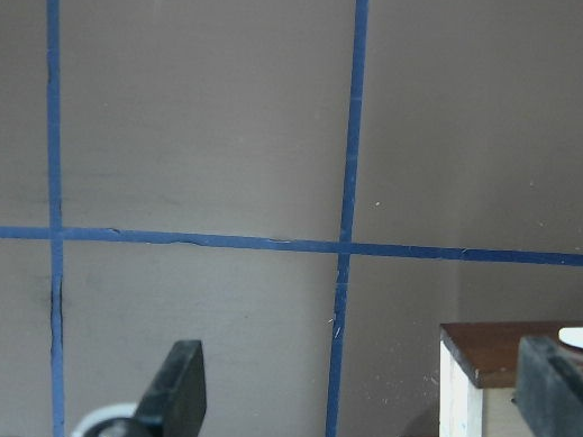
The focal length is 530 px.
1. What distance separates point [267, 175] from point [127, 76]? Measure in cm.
13.4 centimetres
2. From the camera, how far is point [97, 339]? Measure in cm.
45.6 centimetres
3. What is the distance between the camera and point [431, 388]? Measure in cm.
44.5 centimetres
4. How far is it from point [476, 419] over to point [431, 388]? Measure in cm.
18.3 centimetres
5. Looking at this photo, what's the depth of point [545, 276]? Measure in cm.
42.4 centimetres
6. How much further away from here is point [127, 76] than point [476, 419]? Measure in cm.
15.2 centimetres
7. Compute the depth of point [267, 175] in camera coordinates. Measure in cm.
42.6 centimetres
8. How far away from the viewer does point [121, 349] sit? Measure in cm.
45.6 centimetres
